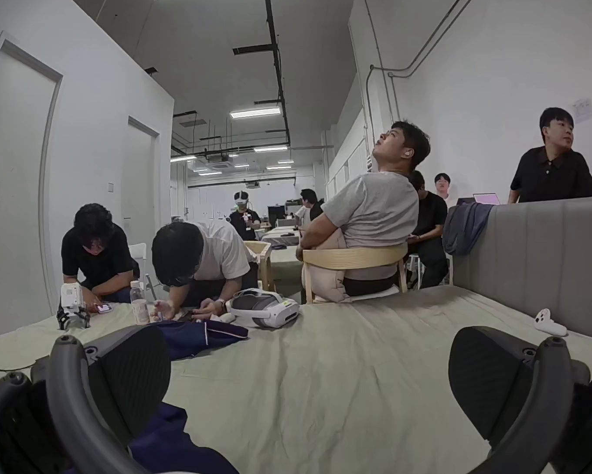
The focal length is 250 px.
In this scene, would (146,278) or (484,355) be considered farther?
(146,278)

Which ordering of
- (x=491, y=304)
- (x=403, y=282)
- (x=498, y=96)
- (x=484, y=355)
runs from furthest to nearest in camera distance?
1. (x=498, y=96)
2. (x=403, y=282)
3. (x=491, y=304)
4. (x=484, y=355)

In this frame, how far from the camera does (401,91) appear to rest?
3509 millimetres

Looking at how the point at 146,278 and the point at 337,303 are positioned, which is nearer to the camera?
the point at 337,303

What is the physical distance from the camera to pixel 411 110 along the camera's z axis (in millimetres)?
3513

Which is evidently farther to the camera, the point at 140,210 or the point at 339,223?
the point at 140,210

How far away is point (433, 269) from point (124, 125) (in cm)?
374.0

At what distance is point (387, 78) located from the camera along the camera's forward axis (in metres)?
3.528

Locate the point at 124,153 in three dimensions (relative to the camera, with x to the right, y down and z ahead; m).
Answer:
(-2.178, -0.979, 2.518)

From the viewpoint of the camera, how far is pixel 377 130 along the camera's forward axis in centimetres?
392.5

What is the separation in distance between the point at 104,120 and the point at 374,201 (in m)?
2.958

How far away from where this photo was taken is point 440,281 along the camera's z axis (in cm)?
179.8

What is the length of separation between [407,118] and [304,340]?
405.2cm

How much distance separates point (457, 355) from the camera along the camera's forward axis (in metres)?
0.081

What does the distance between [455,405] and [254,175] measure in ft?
24.635

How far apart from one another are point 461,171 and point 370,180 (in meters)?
2.457

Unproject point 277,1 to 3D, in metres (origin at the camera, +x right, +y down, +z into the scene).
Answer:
(-0.453, -4.594, 3.359)

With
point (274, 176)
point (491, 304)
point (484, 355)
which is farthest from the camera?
point (274, 176)

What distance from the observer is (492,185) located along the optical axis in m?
2.048

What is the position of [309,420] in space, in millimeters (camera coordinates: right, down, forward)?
(21, 355, 396)

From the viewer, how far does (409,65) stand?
3245mm

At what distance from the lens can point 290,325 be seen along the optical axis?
875 mm

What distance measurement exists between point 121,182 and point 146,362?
10.768 ft
